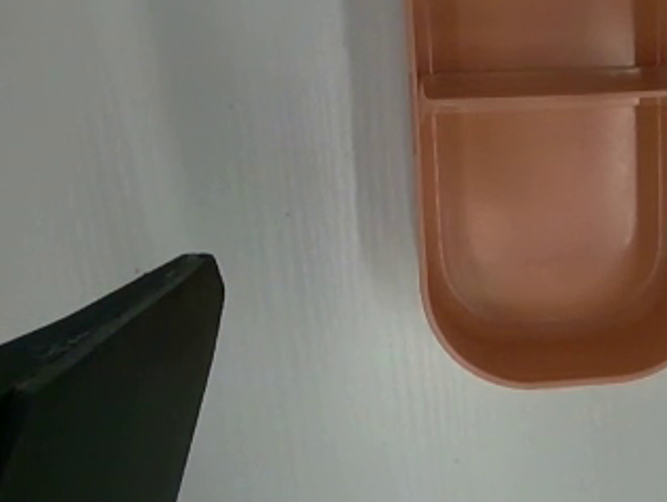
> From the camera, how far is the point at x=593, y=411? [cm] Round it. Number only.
32
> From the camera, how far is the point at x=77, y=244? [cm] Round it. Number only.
32
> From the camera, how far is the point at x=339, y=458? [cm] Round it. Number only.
33
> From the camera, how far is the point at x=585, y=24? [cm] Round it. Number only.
28
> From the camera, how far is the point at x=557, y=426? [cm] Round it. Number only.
32
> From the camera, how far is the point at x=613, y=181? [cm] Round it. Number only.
30
